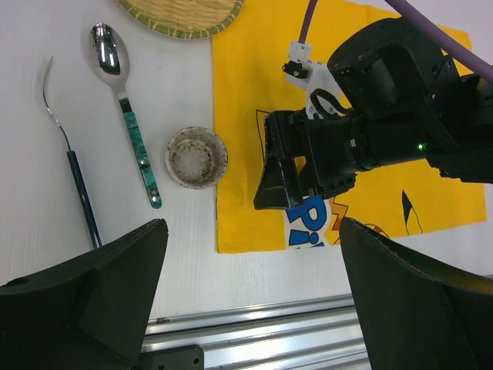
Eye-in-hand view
Would panning the wrist camera slightly left bring the teal-handled spoon @ (127,107) nearer the image centre?
[A] no
[B] yes
Answer:
[B]
Which direction, right or left, should a viewer glance to move from the cup @ (196,158) over to the dark-handled fork @ (73,169) in this picture?
[A] left
[B] right
Answer:
[A]
If this photo were rotated 90 degrees clockwise, would the dark-handled fork @ (73,169) end up nearer the top or bottom?
[A] bottom
[B] top
Answer:
[B]
Sliding a ruler held flat across the picture from its bottom edge upward, which of the dark-handled fork @ (73,169) or the teal-handled spoon @ (127,107) does the ruler reach first?
[A] the dark-handled fork
[B] the teal-handled spoon
Answer:
[A]
